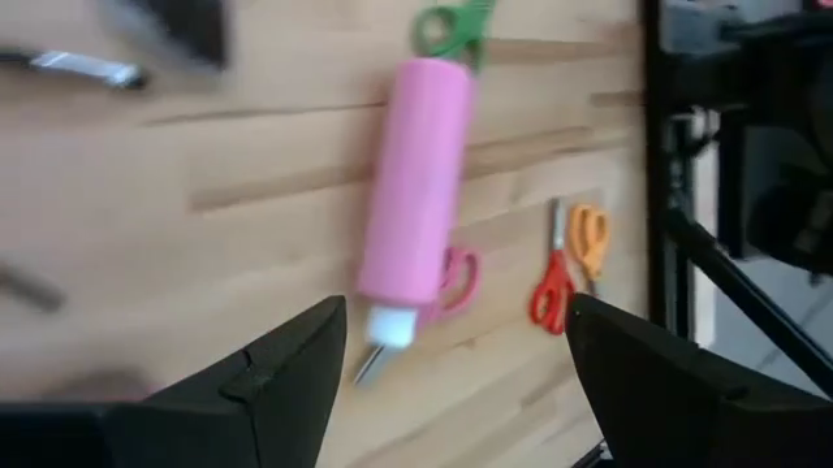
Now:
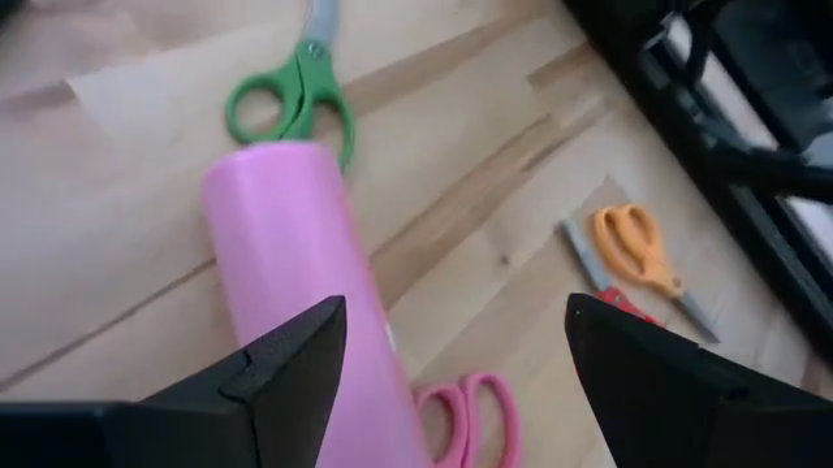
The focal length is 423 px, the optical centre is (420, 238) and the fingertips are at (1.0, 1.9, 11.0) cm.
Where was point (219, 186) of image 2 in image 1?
[411, 72]
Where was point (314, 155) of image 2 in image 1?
[465, 80]
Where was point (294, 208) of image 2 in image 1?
[446, 106]
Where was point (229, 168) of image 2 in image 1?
[420, 66]
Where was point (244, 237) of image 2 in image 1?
[410, 108]
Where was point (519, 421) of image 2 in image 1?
[478, 284]
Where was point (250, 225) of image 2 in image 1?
[417, 103]
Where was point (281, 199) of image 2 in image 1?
[442, 98]
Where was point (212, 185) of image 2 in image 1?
[407, 69]
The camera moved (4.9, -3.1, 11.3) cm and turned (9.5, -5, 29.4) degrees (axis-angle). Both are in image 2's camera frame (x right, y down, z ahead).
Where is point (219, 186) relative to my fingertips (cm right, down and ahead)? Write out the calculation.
In image 1: (411, 72)
Lens distortion: small
With the camera's turn undone = (411, 72) rotated by (-9.5, 5, -29.4) degrees = (387, 162)
Parallax in x = 387 − 219 = 168 px
Pixels from centre = 387 − 420 = -33 px
Depth = (focal length × move right − pixels from centre × move ahead) ÷ parallax = (423 × 4.9 − (-33) × 11.3) ÷ 168 = (2072.7 − (-372.9)) ÷ 168 = 2445.6 ÷ 168 = 14.6 cm
Right of the camera = (x − centre x) × depth ÷ focal length = (219 − 420) × 14.6 ÷ 423 = -6.9 cm
Down from the camera = (y − centre y) × depth ÷ focal length = (186 − 238) × 14.6 ÷ 423 = -1.8 cm
Offset = (right, down, depth) − fingertips = (-6.9, -1.8, 14.6) − (1.0, 1.9, 11.0) = (-7.9, -3.7, 3.6) cm
If I closed now, would that point be between the fingertips? no
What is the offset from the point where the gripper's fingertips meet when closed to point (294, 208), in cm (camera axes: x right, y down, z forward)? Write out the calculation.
In image 1: (446, 106)
Lens distortion: small
With the camera's turn undone = (446, 106) rotated by (-9.5, 5, -29.4) degrees = (431, 172)
Parallax in x = 431 − 294 = 137 px
Pixels from centre = 431 − 420 = 11 px
Depth = (focal length × move right − pixels from centre × move ahead) ÷ parallax = (423 × 4.9 − 11 × 11.3) ÷ 137 = (2072.7 − 124.3) ÷ 137 = 1948.4 ÷ 137 = 14.2 cm
Right of the camera = (x − centre x) × depth ÷ focal length = (294 − 420) × 14.2 ÷ 423 = -4.2 cm
Down from the camera = (y − centre y) × depth ÷ focal length = (208 − 238) × 14.2 ÷ 423 = -1.0 cm
Offset = (right, down, depth) − fingertips = (-4.2, -1.0, 14.2) − (1.0, 1.9, 11.0) = (-5.2, -2.9, 3.2) cm
If I closed now, would that point be between the fingertips? no
